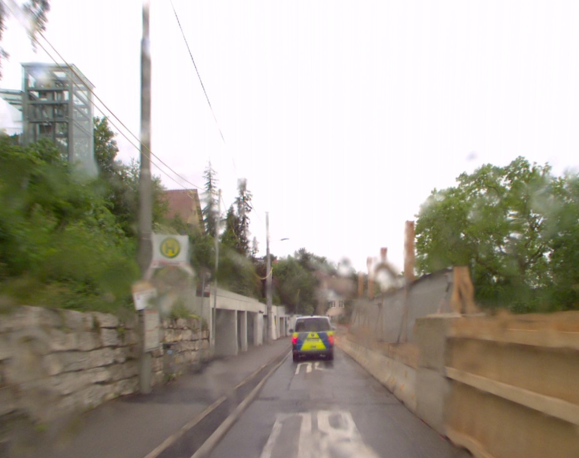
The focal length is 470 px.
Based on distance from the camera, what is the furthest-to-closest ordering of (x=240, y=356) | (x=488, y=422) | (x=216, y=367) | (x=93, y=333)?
1. (x=240, y=356)
2. (x=216, y=367)
3. (x=93, y=333)
4. (x=488, y=422)

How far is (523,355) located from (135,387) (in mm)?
8020

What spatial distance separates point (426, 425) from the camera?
6315 millimetres

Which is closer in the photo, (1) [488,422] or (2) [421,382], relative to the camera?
(1) [488,422]

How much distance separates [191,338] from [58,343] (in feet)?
25.4

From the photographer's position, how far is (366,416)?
23.0 feet

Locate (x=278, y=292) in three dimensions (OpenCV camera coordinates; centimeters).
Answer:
(-145, 839, 6114)

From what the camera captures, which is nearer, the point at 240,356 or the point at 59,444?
the point at 59,444

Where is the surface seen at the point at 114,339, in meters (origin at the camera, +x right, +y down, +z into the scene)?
(-3.47, 2.19, 9.26)

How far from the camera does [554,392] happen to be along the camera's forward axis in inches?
130

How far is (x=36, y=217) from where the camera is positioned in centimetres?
877

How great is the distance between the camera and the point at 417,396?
738 centimetres

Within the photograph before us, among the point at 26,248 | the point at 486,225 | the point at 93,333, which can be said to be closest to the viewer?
the point at 26,248

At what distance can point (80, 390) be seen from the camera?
7370mm

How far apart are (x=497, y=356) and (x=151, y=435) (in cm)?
421

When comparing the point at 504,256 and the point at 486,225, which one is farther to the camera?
the point at 504,256

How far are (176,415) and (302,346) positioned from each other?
12480 millimetres

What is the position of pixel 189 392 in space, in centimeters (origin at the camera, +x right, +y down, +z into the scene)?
(-204, 329, 923)

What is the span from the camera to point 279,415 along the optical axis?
7314mm

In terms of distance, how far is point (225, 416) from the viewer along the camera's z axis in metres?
6.87

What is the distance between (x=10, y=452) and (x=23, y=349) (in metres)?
1.69

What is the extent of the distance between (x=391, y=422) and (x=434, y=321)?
1.62 metres

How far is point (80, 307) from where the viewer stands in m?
8.99
